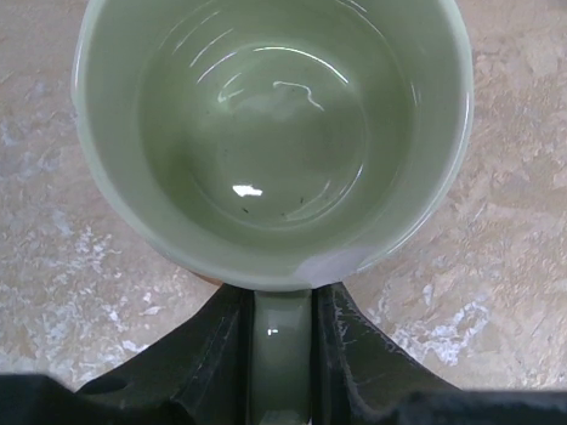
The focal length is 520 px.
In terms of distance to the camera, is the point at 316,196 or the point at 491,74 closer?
the point at 316,196

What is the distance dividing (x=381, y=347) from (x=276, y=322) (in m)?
0.035

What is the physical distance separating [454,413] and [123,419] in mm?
27

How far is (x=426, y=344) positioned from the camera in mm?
223

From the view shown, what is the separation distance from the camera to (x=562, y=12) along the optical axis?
23.1 cm

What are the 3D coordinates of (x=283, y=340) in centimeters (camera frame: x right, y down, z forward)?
(0.0, 2.8, 11.7)

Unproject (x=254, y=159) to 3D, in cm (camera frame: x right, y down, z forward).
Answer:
(-0.8, -1.5, 15.1)

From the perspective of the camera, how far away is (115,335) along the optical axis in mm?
217

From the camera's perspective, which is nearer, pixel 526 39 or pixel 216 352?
pixel 216 352

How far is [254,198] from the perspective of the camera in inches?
5.97

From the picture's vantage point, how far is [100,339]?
0.711ft

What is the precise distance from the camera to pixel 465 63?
0.366 ft

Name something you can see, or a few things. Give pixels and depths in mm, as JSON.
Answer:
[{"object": "pale green mug", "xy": [272, 95], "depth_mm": 150}]

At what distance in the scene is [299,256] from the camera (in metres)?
0.124

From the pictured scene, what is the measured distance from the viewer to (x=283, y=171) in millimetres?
152

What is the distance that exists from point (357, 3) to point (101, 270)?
0.148 m

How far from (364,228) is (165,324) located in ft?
0.399
